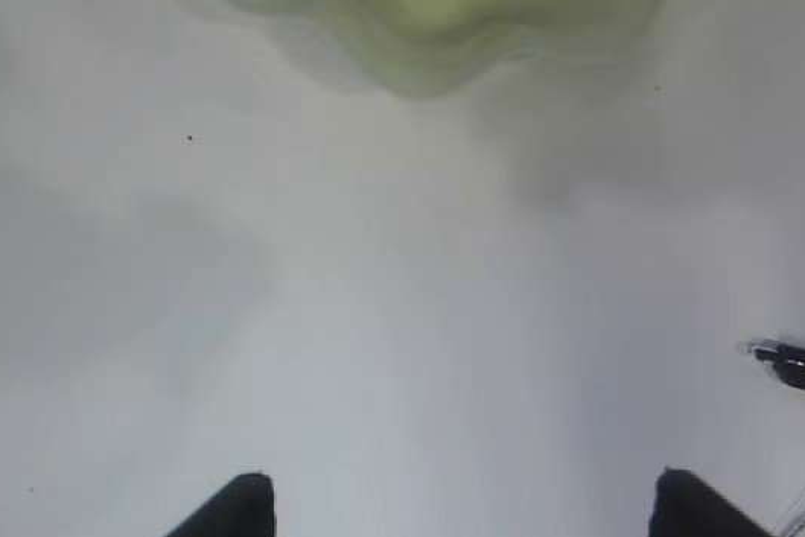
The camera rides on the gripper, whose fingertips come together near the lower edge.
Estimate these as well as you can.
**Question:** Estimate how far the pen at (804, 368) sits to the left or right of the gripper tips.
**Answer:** From here, 14.0 cm right.

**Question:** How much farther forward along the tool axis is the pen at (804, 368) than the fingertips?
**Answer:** 17.7 cm or so.

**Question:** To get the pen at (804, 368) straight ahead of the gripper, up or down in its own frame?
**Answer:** Move the gripper down.

